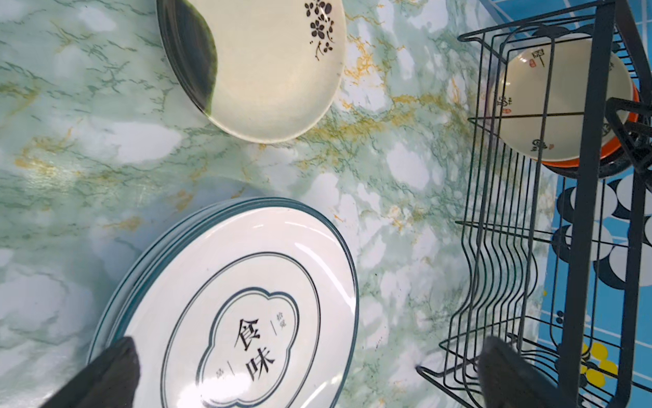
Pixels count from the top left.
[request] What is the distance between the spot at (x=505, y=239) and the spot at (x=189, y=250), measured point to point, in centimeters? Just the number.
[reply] 57.2
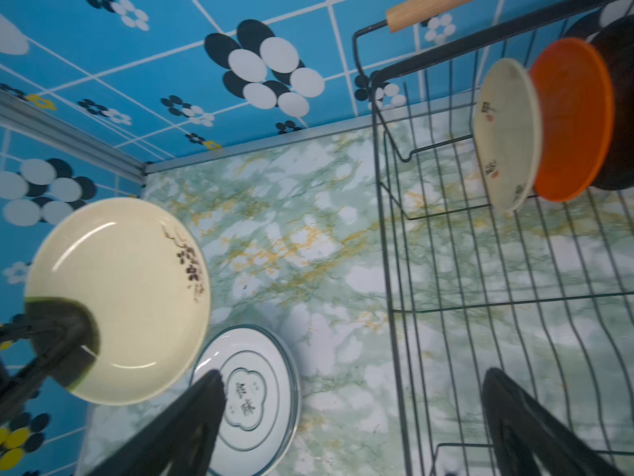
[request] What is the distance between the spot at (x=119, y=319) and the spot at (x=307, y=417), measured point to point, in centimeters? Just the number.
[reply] 25.7
